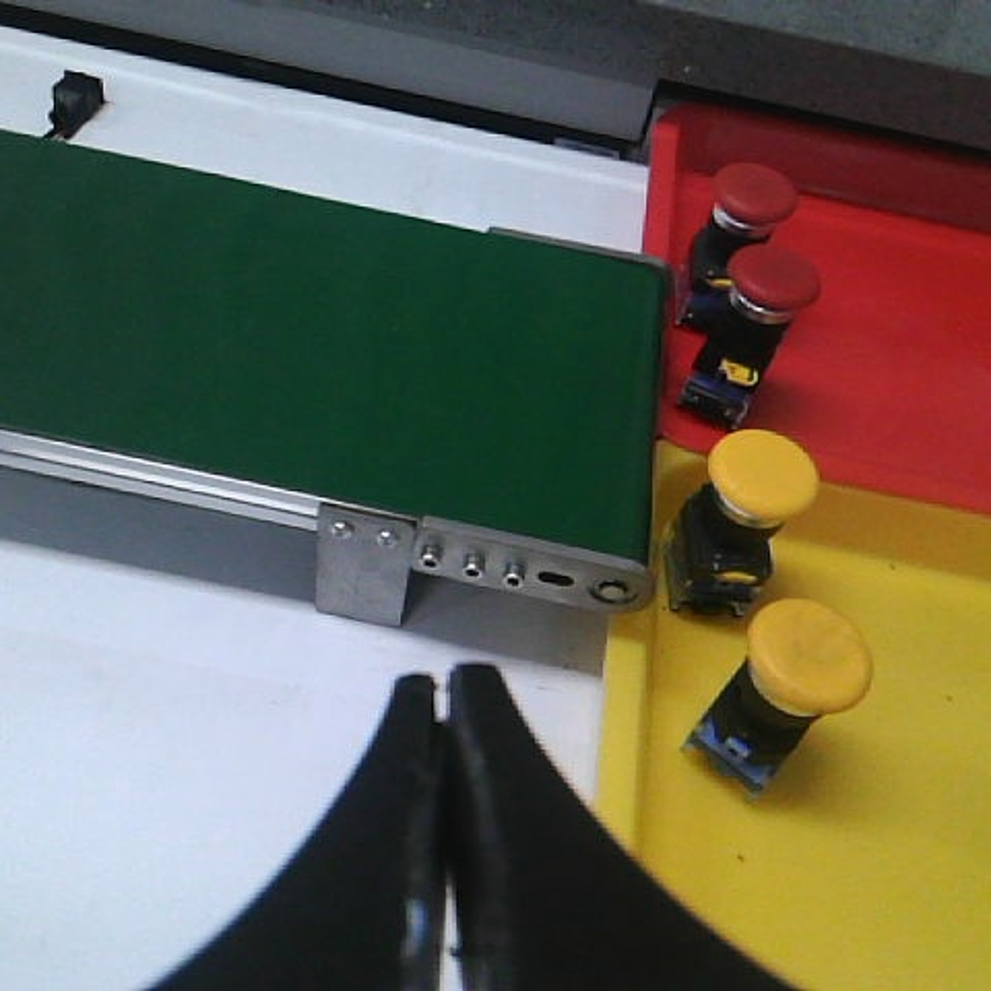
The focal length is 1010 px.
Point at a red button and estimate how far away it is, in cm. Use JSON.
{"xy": [756, 195], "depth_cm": 44.2}
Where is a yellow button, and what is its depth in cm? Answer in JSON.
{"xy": [810, 661], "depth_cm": 30.4}
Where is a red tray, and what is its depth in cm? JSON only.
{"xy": [938, 372], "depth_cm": 49.4}
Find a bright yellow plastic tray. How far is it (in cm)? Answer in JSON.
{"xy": [925, 845], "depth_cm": 35.0}
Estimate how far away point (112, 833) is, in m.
0.328
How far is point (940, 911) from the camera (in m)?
0.337
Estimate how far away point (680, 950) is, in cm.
6.3
